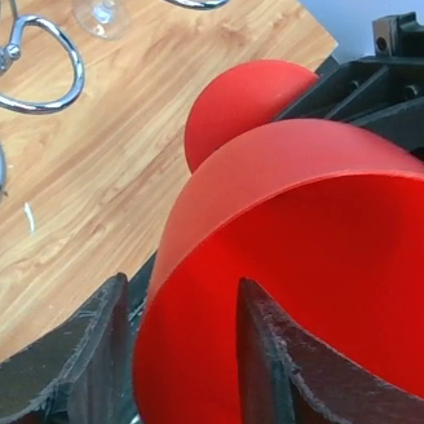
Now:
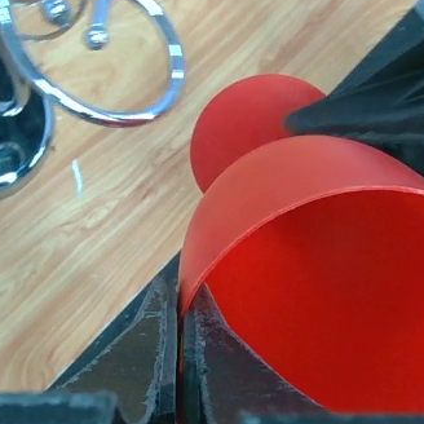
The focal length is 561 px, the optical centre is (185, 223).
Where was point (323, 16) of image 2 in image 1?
hidden
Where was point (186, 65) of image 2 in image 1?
[125, 114]
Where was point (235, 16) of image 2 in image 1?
[168, 70]
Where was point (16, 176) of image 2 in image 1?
out of view
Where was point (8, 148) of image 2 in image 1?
out of view
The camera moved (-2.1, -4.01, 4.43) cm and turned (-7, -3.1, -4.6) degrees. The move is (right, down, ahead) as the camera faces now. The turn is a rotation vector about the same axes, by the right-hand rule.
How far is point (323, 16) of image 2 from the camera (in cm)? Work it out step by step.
Same point in image 1: hidden, so can't triangulate
Depth by eye ≈ 65.6 cm
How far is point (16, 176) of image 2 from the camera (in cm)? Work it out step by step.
Same point in image 1: out of view, so can't triangulate
Depth by eye ≈ 45.0 cm
